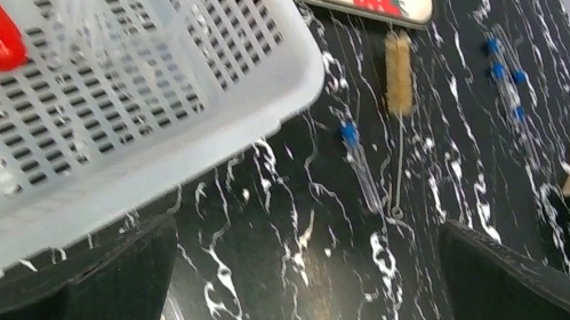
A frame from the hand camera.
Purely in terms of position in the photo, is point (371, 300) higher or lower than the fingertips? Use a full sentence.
Point (371, 300) is lower in the photo.
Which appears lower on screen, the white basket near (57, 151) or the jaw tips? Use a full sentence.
The jaw tips are lower in the camera image.
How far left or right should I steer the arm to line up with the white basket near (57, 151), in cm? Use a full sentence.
The left-right offset of the white basket near (57, 151) with respect to the end effector is 17.2 cm left.
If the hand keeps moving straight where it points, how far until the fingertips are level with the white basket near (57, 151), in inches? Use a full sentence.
Ignoring sideways offset, the white basket near (57, 151) is ahead of the fingertips along the gripper's axis by 4.7 in.
